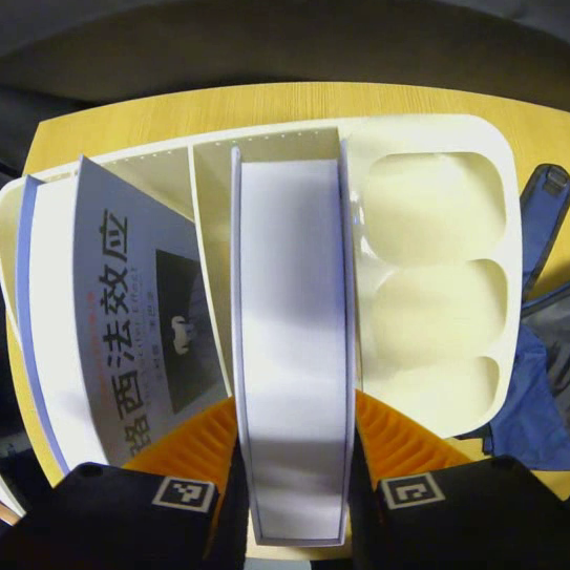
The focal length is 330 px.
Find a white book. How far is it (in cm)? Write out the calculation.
Position in the image: (294, 343)
Edge pixels: (233, 351), (353, 348)
Apparent size = sqrt((353 - 233)**2 + (351 - 348)**2) = 120 px
Real size ~ 3.7 cm
Depth = focal length * real size / apparent size = 330 * 3.7 / 120 = 10.2 cm
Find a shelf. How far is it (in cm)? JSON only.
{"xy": [469, 155], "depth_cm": 13.7}
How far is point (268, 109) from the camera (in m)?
0.32
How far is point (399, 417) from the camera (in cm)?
10.7
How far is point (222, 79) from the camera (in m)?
0.32
